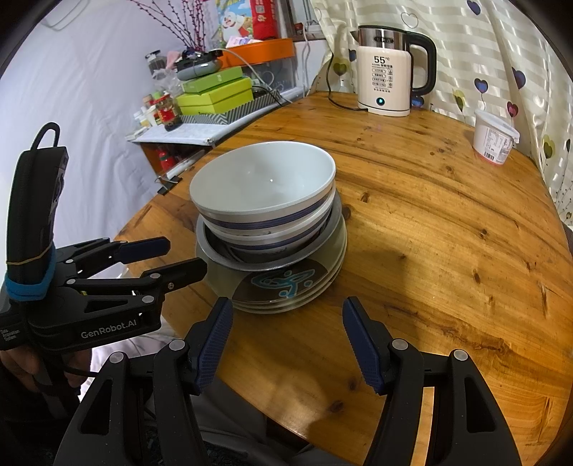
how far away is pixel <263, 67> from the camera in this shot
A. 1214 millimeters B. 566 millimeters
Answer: B. 566 millimeters
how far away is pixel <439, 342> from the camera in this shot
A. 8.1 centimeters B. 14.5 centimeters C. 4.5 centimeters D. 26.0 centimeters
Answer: B. 14.5 centimeters
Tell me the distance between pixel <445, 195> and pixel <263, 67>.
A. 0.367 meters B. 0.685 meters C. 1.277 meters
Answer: B. 0.685 meters
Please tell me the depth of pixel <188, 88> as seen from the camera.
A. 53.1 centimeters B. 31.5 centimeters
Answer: A. 53.1 centimeters
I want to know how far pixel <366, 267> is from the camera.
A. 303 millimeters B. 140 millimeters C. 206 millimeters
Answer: C. 206 millimeters
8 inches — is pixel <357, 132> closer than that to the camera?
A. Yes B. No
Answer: B. No
